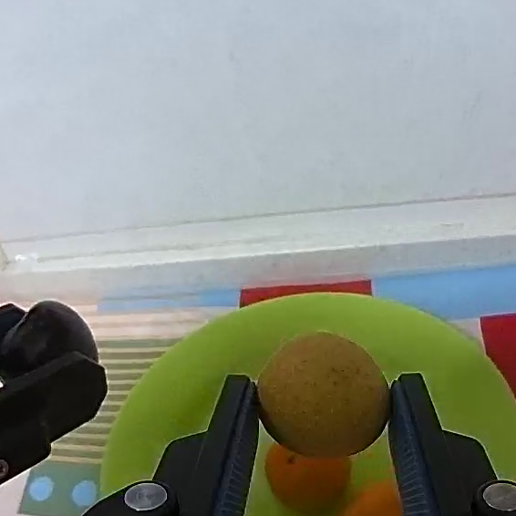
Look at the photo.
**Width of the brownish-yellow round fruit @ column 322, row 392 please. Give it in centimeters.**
It measures about 2.7 cm.

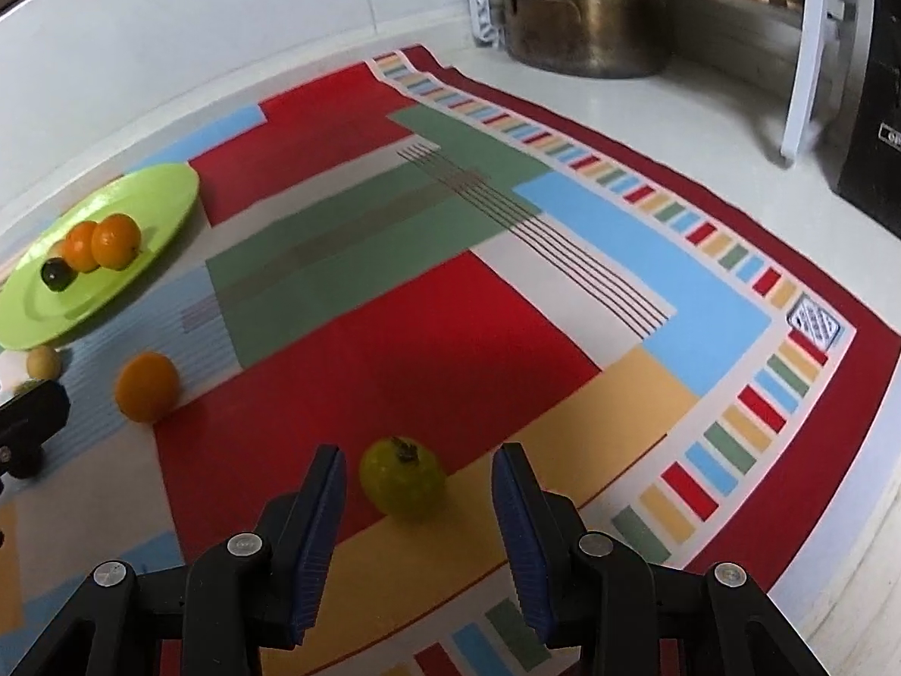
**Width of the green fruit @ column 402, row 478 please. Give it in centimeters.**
It measures about 2.9 cm.

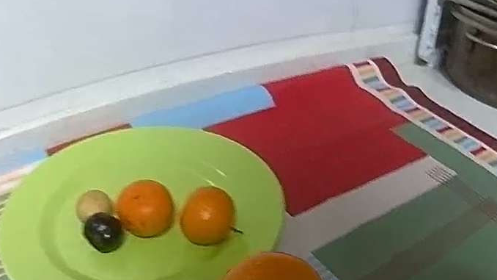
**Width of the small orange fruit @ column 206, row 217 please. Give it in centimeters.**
It measures about 3.7 cm.

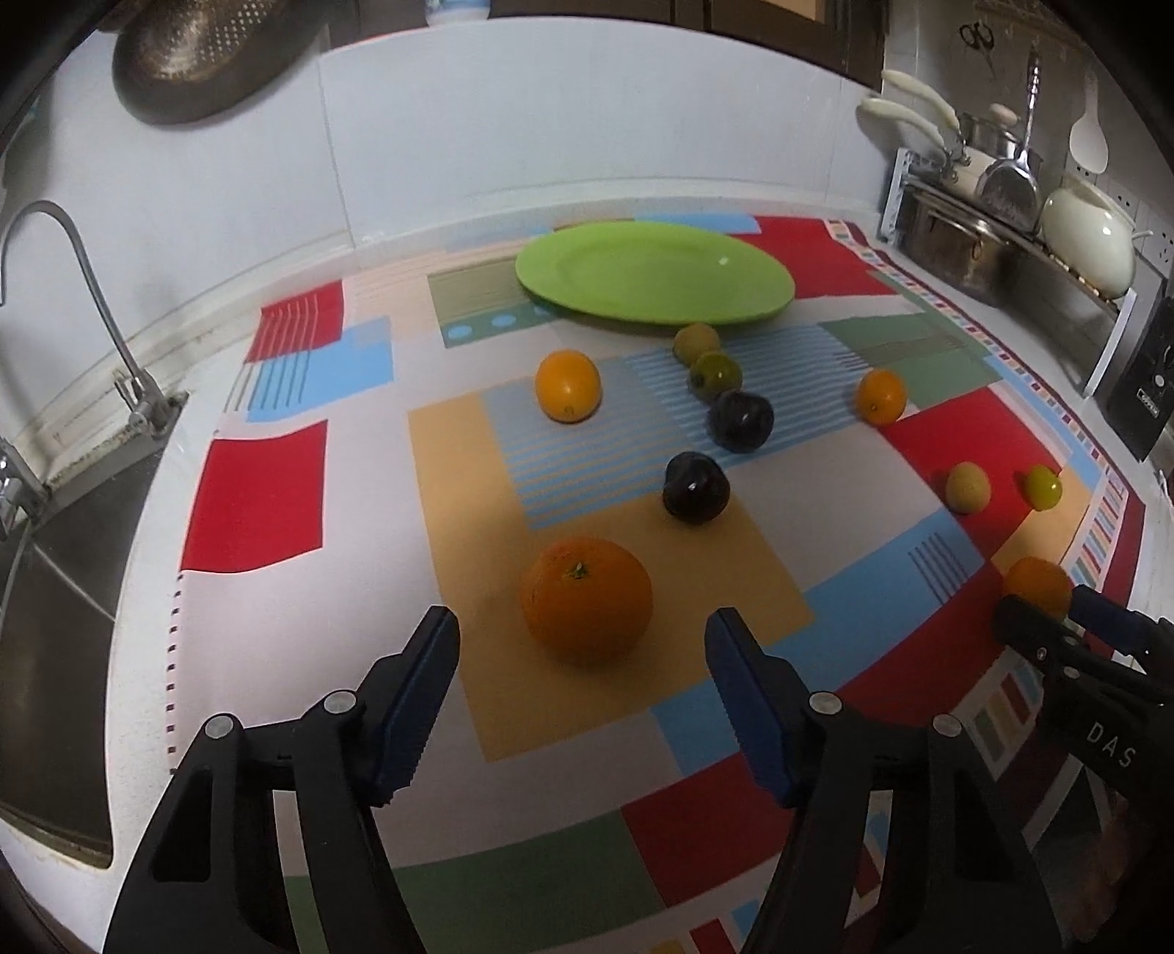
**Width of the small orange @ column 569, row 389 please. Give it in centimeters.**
It measures about 3.1 cm.

